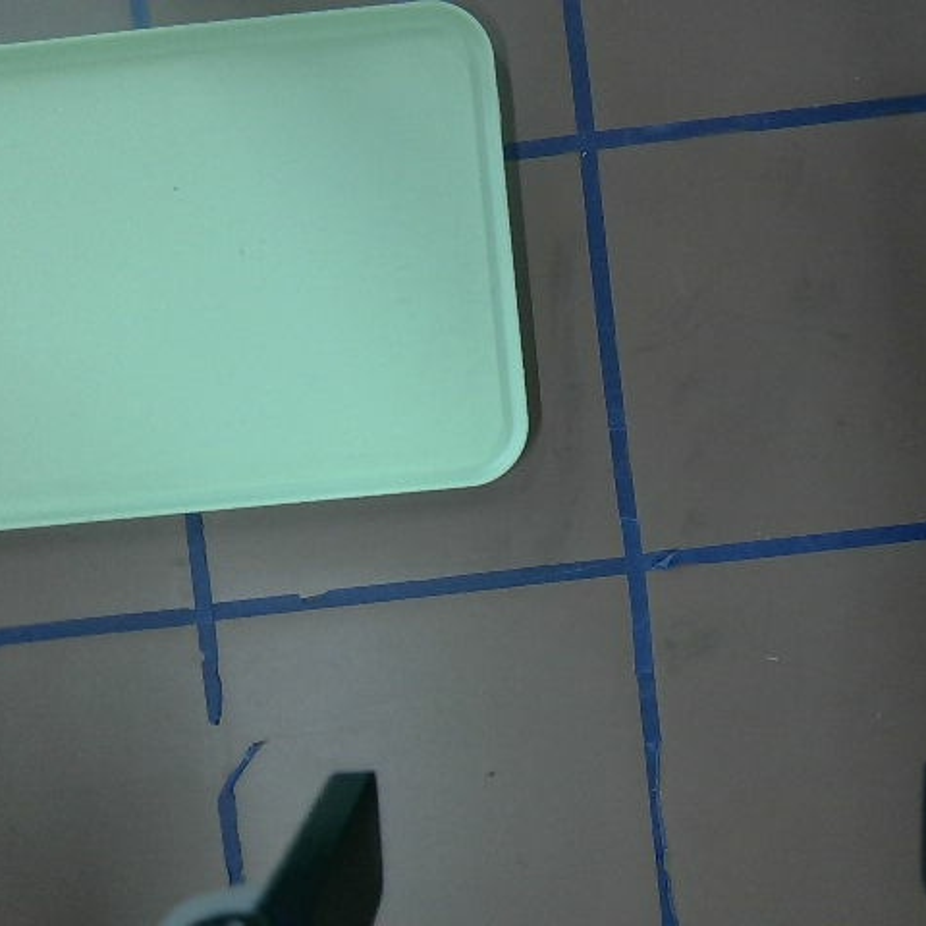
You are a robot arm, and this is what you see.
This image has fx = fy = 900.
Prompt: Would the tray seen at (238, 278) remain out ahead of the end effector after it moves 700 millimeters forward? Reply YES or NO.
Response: NO

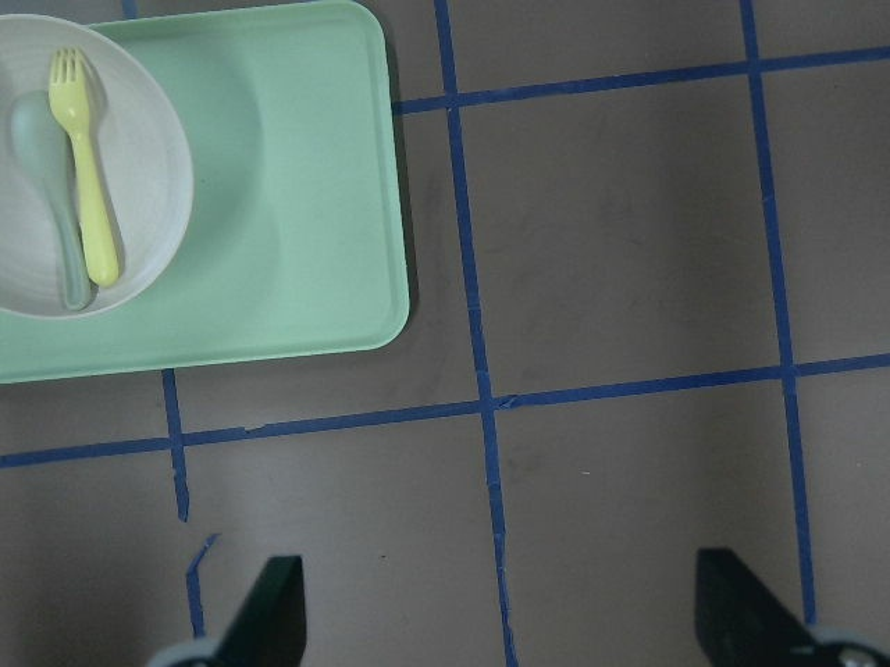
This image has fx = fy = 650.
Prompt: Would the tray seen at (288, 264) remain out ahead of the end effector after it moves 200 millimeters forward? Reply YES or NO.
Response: YES

